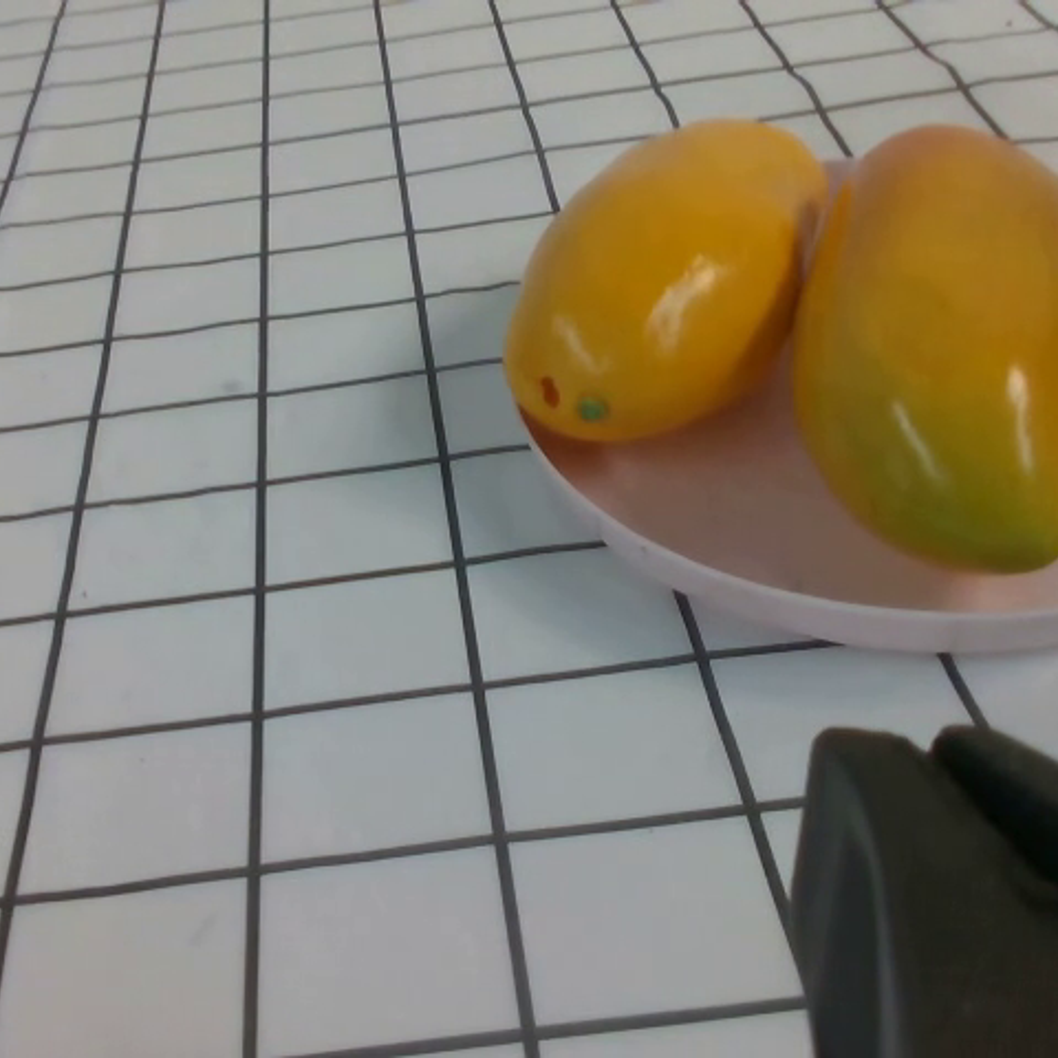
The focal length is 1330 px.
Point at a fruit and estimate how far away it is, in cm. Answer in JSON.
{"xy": [657, 298], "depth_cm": 29.7}
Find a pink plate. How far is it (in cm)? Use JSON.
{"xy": [717, 508], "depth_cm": 31.7}
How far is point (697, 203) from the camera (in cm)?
30.8
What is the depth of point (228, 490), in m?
0.351
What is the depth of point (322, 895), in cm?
25.5
